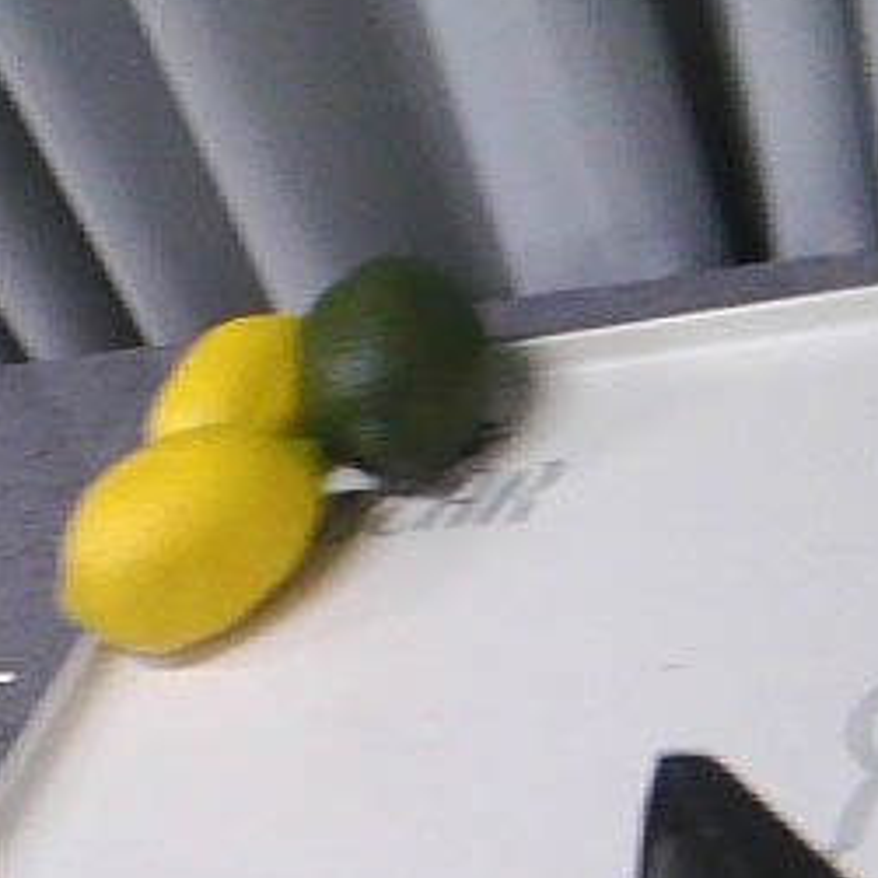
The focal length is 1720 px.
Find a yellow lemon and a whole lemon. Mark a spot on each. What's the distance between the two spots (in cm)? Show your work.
Yellow lemon: pixel (239, 372), depth ≈ 59.0 cm
Whole lemon: pixel (190, 529), depth ≈ 52.9 cm
Difference across the image ≈ 5.2 cm
Depth difference = 59.0 − 52.9 = 6.1 cm
Total distance = √(difference across the image² + depth difference²) = √(5.2² + 6.1²) = 8.0 cm
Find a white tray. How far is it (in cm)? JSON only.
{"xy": [781, 536], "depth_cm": 49.4}
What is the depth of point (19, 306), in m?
0.78
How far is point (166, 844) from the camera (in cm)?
49.3
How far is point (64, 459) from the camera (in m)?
0.71
